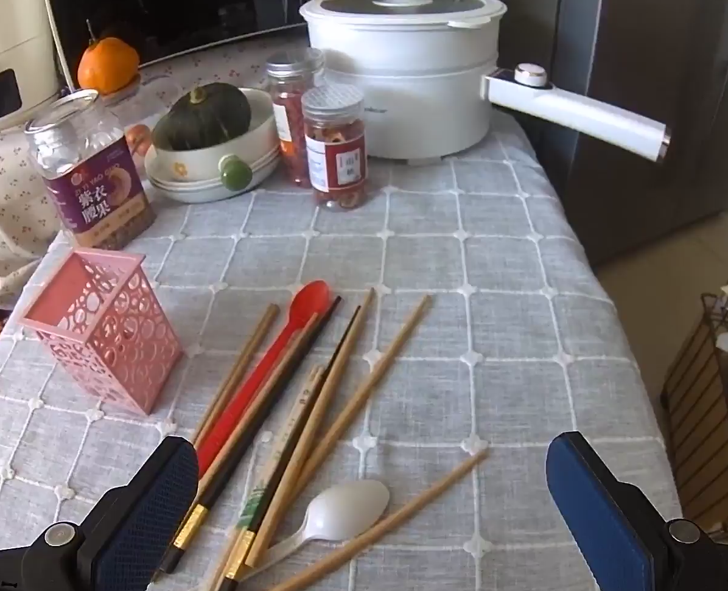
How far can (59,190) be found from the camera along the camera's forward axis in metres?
0.354

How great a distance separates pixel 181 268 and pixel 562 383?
14.20 inches

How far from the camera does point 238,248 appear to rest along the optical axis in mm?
428

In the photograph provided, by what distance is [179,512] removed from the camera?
9.2 cm

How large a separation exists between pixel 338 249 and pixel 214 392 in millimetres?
180

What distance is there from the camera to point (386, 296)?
0.377 m

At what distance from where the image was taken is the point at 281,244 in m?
0.430

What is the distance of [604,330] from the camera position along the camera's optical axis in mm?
335

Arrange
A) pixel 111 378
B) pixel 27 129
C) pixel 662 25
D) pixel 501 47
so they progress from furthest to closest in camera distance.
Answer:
pixel 501 47 > pixel 662 25 > pixel 27 129 > pixel 111 378

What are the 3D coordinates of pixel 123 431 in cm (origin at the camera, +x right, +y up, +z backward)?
(-18.7, -10.4, -29.3)

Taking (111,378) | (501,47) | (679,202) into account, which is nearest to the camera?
(111,378)

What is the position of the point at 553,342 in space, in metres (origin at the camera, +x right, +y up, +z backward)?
(0.152, -0.038, -0.331)

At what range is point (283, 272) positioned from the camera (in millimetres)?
402

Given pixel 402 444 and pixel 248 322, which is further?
pixel 248 322

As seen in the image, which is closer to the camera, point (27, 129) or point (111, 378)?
point (111, 378)

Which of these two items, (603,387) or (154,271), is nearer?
(603,387)

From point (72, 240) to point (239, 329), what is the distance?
251 mm

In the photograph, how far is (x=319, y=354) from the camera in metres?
0.340

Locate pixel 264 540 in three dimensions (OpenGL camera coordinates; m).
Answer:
(-0.060, -0.144, -0.227)

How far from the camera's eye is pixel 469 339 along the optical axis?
1.113ft

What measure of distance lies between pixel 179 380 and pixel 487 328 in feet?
0.822

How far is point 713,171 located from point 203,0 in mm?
1133

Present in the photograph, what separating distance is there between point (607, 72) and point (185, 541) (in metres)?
0.685
